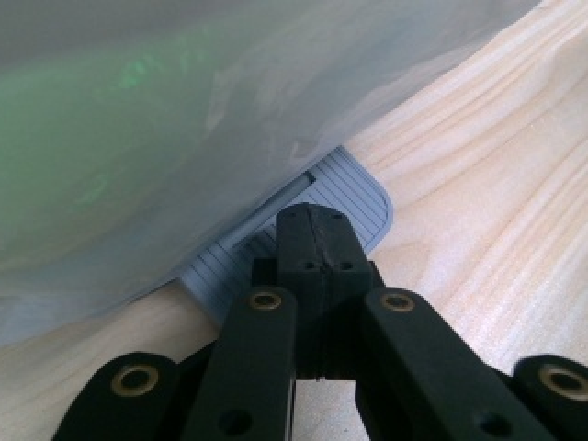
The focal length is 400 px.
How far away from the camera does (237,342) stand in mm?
60

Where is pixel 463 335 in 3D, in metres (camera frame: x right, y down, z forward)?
(0.053, 0.036, 0.128)

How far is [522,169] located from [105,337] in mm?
171

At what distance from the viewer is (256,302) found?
7.1 centimetres

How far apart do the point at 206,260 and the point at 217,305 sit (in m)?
0.013

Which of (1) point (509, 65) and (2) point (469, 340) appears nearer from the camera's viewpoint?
(2) point (469, 340)

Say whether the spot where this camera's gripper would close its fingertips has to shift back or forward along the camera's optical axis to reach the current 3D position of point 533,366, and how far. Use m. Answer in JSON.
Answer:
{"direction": "back", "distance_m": 0.055}

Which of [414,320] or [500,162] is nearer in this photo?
[414,320]

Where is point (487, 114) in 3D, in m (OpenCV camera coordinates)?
(0.089, -0.049, 0.188)

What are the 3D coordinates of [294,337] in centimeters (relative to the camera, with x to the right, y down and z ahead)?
(0.0, 1.9, 6.3)

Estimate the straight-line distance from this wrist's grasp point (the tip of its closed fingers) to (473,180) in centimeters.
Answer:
8.7

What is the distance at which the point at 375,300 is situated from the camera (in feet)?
0.239

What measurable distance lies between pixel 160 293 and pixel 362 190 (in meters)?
0.070

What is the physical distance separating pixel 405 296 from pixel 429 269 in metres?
0.067

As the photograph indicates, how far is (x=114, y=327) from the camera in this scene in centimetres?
10.6

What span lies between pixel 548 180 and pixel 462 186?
1.68 inches

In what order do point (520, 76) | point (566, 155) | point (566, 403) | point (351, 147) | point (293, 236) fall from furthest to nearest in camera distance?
point (520, 76), point (566, 155), point (351, 147), point (293, 236), point (566, 403)

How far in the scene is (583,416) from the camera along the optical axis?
5.1 centimetres

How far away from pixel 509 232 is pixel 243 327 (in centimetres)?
12.7

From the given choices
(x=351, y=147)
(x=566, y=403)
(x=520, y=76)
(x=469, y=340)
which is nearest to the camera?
(x=566, y=403)

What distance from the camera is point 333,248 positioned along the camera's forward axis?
3.36 inches

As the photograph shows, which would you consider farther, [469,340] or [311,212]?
[469,340]

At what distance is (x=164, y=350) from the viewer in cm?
10.6

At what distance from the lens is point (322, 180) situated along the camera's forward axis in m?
0.128

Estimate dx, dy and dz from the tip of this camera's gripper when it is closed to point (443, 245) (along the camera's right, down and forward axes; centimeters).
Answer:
(4.8, 0.1, 3.0)

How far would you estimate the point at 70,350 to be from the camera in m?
0.101

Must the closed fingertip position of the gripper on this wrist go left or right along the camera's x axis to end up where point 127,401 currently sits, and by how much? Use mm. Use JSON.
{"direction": "left", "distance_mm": 27}
